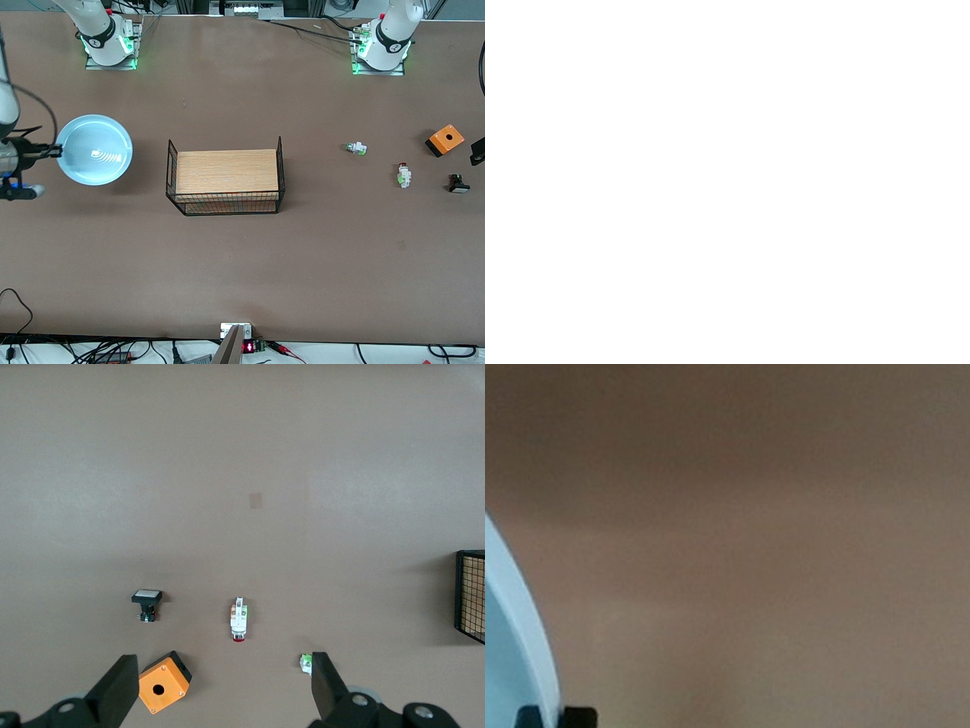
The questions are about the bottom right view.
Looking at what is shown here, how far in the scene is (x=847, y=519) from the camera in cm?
46.5

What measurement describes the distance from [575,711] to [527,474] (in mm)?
305

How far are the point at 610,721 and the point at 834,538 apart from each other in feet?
0.84

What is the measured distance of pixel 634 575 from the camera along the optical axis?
494 mm

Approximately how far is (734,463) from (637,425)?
63 mm

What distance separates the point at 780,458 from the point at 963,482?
108 millimetres

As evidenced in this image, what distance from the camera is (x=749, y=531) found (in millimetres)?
469

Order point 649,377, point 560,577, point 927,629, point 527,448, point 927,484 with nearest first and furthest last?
point 649,377
point 527,448
point 927,484
point 560,577
point 927,629

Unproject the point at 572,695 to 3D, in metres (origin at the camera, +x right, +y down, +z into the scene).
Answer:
(-0.126, 0.121, 0.581)

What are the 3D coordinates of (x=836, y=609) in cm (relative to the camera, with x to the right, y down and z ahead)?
(7.3, 4.3, 51.9)

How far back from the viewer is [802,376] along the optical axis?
39.7 centimetres

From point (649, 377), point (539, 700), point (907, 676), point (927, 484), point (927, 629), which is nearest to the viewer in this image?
point (539, 700)

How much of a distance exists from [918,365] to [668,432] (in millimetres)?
139

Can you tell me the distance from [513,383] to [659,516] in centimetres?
12.5

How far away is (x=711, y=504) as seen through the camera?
0.45 m

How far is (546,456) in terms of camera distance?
42.6 cm

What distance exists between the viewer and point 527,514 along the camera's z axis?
456mm

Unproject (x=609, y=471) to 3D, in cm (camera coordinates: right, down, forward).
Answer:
(-7.2, -4.6, 43.5)

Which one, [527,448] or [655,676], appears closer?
[527,448]

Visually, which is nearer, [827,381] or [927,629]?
[827,381]

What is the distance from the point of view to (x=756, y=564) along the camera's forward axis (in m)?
0.49

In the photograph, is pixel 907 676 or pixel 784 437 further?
pixel 907 676

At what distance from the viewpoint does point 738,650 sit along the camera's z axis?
1.789 ft
